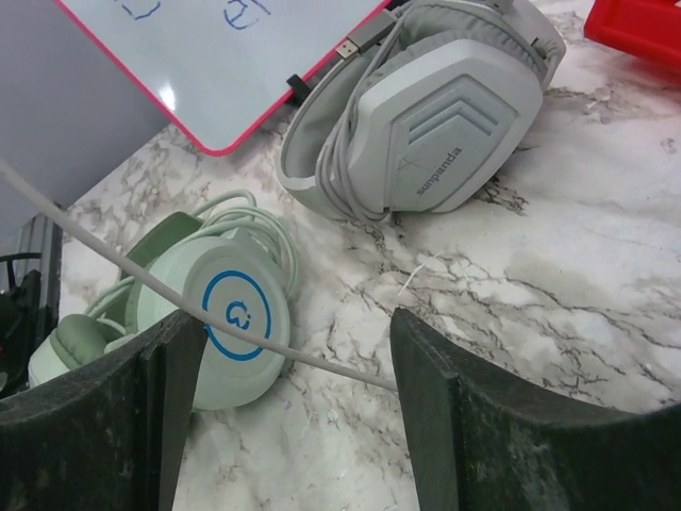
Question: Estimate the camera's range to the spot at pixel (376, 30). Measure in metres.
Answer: 0.328

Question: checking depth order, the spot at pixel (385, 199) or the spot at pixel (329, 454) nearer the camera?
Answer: spot at pixel (329, 454)

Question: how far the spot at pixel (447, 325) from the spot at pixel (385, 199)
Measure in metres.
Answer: 0.086

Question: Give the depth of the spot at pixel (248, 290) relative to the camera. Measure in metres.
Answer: 0.271

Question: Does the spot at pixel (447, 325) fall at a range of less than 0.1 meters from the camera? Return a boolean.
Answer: false

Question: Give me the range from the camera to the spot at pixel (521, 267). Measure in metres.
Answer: 0.263

